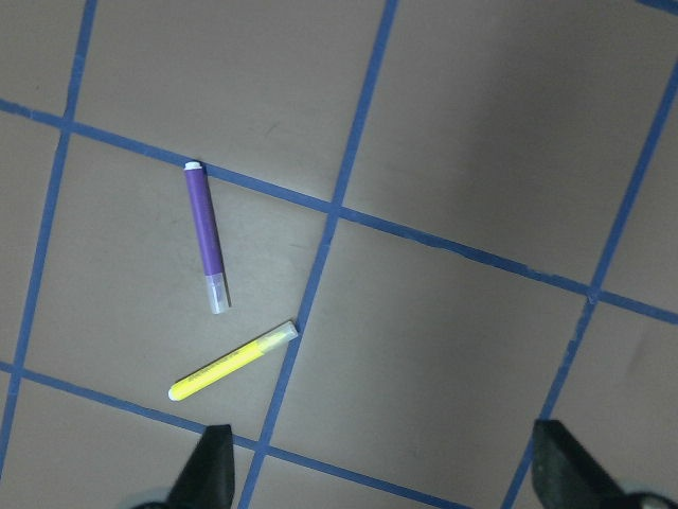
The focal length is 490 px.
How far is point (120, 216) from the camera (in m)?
0.439
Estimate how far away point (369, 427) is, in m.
0.466
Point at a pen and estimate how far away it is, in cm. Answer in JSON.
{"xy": [196, 179], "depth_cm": 42.1}
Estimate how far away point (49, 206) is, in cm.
43.9
